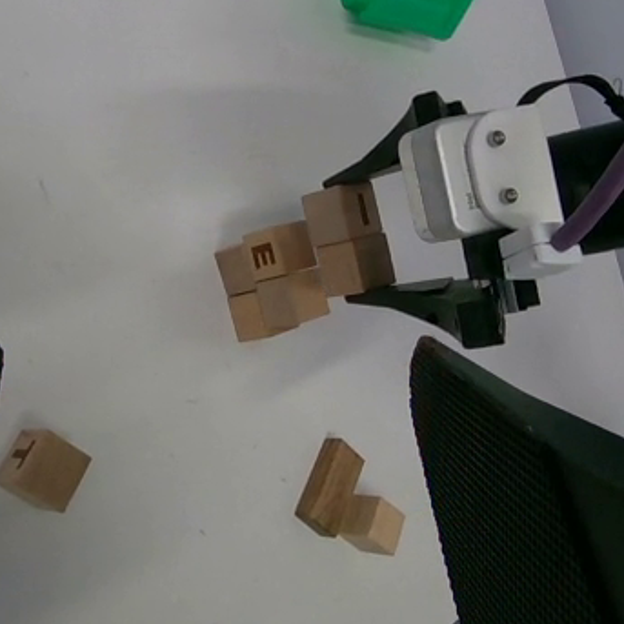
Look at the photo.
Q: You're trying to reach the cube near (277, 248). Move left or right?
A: Right
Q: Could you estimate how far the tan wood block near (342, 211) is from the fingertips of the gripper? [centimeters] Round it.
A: 25 cm
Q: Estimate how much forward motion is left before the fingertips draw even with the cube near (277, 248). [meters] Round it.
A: 0.19 m
